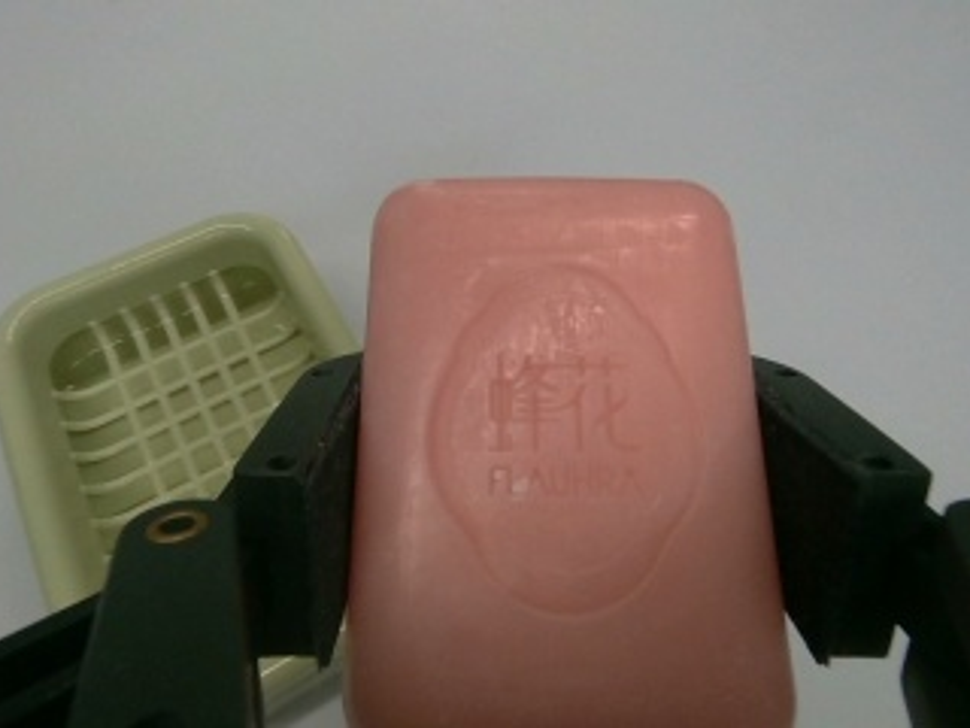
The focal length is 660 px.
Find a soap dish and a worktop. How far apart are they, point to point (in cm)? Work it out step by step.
Soap dish: pixel (159, 395), depth ≈ 17.8 cm
Worktop: pixel (895, 183), depth ≈ 24.1 cm
Offset in the image plane ≈ 25.3 cm
Depth offset = 24.1 - 17.8 = 6.3 cm
Straight-line distance = √(offset in the image plane² + depth offset²) = √(25.3² + 6.3²) = 26.1 cm
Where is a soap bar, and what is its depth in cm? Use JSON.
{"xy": [568, 456], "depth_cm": 6.8}
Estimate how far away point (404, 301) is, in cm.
7.5
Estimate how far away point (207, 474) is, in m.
0.17
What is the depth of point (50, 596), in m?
0.14
